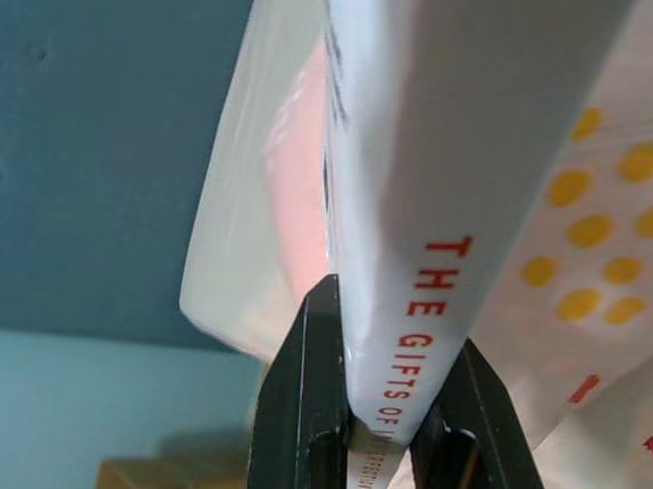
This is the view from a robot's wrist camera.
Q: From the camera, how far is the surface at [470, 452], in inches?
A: 2.6in
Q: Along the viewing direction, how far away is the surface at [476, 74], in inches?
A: 1.9in
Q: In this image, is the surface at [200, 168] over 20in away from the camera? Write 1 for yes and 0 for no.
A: 1
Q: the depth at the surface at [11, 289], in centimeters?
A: 84.9cm
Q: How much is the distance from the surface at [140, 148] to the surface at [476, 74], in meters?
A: 0.869m
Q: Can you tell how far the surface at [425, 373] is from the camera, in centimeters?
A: 6.4cm
